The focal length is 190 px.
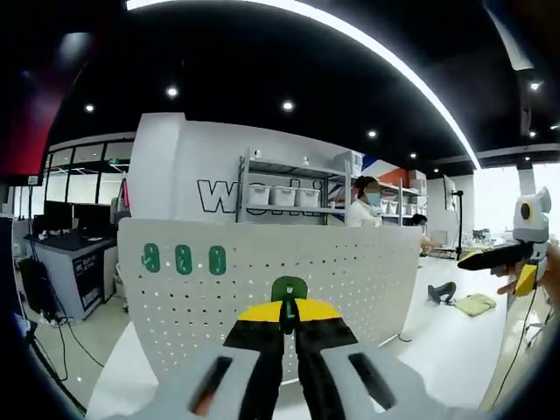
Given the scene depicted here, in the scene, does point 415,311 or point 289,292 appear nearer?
point 289,292

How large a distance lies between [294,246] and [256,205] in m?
1.91

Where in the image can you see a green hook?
(289, 288)

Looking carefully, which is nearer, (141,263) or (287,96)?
(141,263)

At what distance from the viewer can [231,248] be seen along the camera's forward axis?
26.1 cm

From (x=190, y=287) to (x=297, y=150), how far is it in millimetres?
3026

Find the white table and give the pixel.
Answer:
(437, 346)

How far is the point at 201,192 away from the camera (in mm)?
2437

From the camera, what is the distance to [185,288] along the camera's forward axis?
23.4 cm

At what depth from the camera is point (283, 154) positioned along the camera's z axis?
290.6 cm

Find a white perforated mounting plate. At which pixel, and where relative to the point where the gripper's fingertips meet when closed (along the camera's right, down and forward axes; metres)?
(350, 280), offset (0.135, 0.084, 0.217)

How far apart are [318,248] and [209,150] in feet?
8.73

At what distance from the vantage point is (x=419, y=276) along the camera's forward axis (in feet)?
3.19

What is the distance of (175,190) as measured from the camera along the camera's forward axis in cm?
225.2

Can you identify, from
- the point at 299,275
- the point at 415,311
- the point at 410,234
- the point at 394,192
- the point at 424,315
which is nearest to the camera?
the point at 299,275

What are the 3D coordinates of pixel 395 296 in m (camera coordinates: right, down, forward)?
(0.307, 0.227, 0.407)

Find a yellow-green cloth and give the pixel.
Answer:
[475,304]

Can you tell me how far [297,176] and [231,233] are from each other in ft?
9.00

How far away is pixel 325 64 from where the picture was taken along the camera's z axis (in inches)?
67.93

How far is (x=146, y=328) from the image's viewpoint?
0.660 ft

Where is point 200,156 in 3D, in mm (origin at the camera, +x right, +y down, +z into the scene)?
(-1237, -848, 2425)
